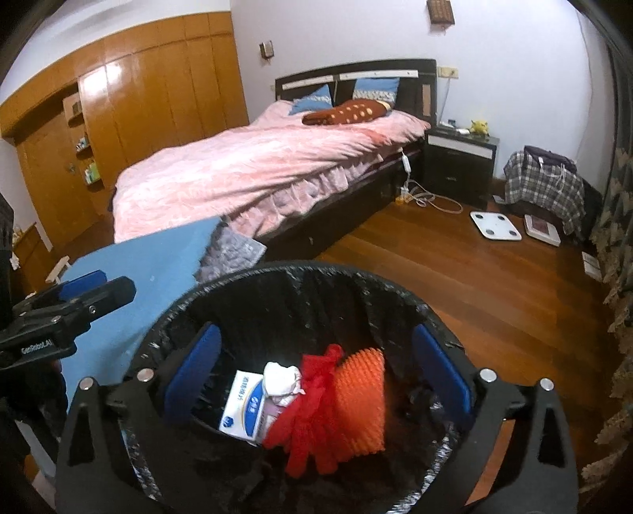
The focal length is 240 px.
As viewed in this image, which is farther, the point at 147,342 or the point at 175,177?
the point at 175,177

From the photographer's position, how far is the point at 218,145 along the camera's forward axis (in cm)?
136.4

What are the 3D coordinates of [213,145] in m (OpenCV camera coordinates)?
(-0.702, -0.772, 1.407)

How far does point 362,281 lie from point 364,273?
11 millimetres

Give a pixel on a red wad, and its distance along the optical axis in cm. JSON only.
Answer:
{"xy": [313, 399], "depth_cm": 26.5}

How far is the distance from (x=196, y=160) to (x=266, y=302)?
1.062 m

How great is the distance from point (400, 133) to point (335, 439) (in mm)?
1553

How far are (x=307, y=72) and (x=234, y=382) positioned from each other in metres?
2.738

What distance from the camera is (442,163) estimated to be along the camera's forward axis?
4.472 feet

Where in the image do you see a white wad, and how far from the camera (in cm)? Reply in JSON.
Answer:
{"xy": [281, 378], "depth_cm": 28.2}

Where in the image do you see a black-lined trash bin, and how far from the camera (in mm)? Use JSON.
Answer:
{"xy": [277, 277], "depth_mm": 321}

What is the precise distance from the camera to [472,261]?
38.79 inches

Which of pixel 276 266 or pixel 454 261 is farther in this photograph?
pixel 454 261

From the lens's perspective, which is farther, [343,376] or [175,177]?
[175,177]

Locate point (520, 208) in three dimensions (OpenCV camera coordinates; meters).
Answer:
(1.358, -0.340, 1.177)

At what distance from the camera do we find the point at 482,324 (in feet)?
2.358

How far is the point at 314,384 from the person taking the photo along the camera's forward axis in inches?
11.30

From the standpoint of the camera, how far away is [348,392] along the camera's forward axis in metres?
0.242

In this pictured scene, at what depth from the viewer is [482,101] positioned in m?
1.145

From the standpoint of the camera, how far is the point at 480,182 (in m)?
1.237

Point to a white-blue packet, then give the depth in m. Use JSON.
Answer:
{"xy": [243, 407], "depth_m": 0.273}
